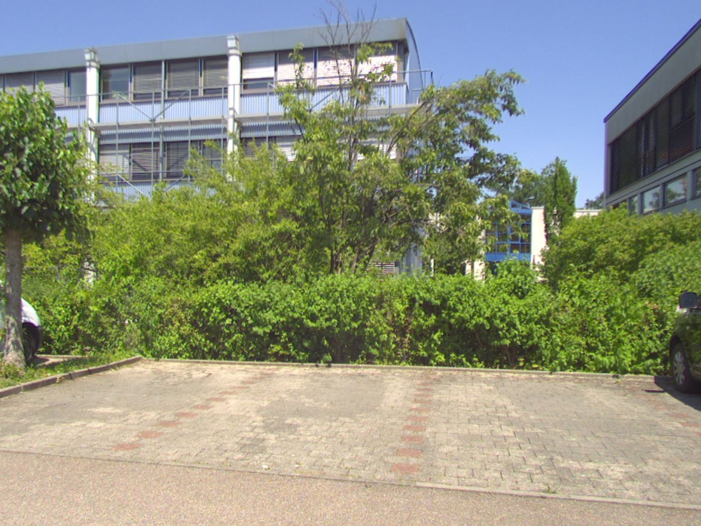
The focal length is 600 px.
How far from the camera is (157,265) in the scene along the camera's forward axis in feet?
39.7

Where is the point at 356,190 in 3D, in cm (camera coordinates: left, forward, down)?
(-8, 1058, -123)

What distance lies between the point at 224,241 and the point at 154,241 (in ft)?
8.20

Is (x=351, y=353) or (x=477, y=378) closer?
(x=477, y=378)

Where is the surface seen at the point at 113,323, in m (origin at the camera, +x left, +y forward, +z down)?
(4.40, 10.70, 1.09)

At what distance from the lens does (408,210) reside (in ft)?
41.7

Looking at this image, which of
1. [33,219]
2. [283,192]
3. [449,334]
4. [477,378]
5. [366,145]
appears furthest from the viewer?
[366,145]

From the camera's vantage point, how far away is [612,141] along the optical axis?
31594 millimetres

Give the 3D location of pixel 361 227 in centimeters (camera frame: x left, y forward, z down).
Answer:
(-21, 1204, -68)

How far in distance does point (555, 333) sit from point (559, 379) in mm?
862

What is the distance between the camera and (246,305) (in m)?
9.91

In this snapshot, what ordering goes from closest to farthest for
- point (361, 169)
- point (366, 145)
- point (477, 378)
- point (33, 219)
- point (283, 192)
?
point (33, 219), point (477, 378), point (361, 169), point (283, 192), point (366, 145)

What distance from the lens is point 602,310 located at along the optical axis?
9381 millimetres

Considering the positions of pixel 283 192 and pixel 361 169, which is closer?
pixel 361 169

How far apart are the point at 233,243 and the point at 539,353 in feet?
18.4

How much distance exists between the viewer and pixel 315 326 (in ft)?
31.0

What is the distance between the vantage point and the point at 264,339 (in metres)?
10.0

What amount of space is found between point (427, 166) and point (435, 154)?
300 mm

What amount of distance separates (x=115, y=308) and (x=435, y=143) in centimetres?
727

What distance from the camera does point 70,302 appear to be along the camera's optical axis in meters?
10.6

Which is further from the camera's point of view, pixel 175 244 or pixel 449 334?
pixel 175 244

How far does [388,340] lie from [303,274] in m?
1.78

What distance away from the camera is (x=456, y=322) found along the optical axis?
9.20 metres
